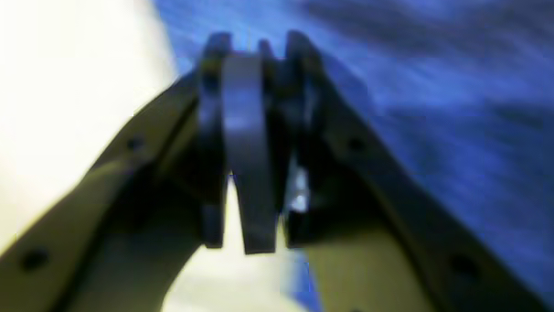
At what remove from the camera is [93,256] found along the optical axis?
6.4 cm

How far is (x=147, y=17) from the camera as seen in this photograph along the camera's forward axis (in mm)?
172

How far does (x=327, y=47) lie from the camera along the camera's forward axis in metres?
0.156

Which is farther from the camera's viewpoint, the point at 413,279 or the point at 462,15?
the point at 462,15

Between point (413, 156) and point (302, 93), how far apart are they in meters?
0.074

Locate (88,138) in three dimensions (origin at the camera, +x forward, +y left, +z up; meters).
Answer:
(0.197, 0.076, 0.007)

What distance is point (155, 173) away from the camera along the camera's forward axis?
8.1 centimetres

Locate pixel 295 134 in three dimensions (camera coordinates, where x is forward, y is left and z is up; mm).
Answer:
(97, -4, 5)

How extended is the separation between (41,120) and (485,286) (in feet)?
0.615

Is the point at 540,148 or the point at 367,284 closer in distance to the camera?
the point at 367,284

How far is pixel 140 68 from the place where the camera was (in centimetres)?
17.9

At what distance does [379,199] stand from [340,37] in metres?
0.091

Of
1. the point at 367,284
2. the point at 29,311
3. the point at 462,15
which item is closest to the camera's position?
the point at 29,311

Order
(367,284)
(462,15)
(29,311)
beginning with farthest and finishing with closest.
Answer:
1. (462,15)
2. (367,284)
3. (29,311)

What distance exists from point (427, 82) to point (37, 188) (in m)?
0.167

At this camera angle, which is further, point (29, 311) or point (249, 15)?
point (249, 15)

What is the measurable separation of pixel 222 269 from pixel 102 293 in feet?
0.442

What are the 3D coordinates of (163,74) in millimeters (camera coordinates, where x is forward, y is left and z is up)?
(178, 42, 30)

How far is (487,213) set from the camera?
15.9 centimetres

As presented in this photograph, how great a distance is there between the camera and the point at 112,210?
7.0 cm

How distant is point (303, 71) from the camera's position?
0.099 meters

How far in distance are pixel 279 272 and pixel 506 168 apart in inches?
3.44

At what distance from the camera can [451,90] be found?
5.88 inches
